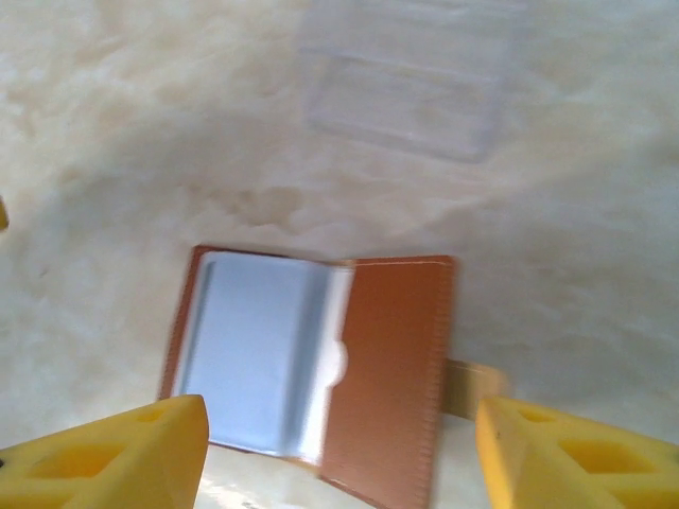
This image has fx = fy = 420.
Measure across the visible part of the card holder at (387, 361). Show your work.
Physical size ≈ 10.1 cm
Edges: (309, 466), (361, 260)
Size in the image = sqrt((361 - 309)^2 + (466 - 260)^2) = 212 px
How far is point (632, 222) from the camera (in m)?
0.203
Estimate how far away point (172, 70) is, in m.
0.285
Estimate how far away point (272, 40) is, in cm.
27.3
